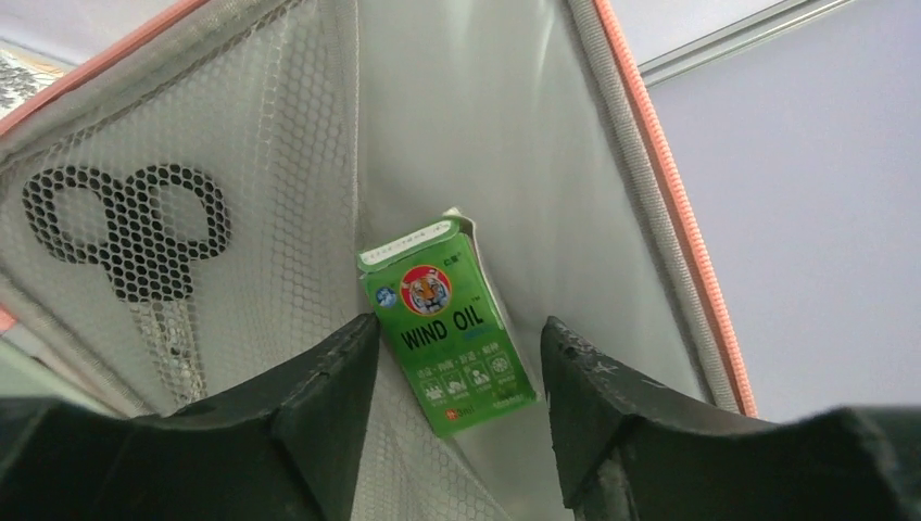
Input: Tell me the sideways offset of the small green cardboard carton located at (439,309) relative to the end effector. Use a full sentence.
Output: The left/right gap between the gripper fingers and the small green cardboard carton measures 0.2 inches left.
